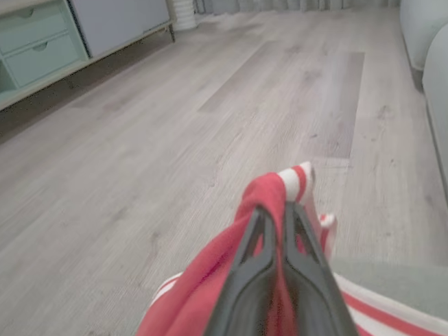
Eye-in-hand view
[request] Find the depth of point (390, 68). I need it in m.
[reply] 1.74 m or so.
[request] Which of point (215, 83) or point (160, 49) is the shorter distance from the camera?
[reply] Point (215, 83) is nearer the lens.
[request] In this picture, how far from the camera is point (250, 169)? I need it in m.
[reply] 1.17 m from the camera.
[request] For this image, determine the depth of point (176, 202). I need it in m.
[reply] It's roughly 1.09 m from the lens.
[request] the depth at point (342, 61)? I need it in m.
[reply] 1.93 m from the camera.
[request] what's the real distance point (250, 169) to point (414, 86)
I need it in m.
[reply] That's roughly 1.00 m.
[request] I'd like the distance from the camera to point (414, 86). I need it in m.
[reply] That's 1.53 m.
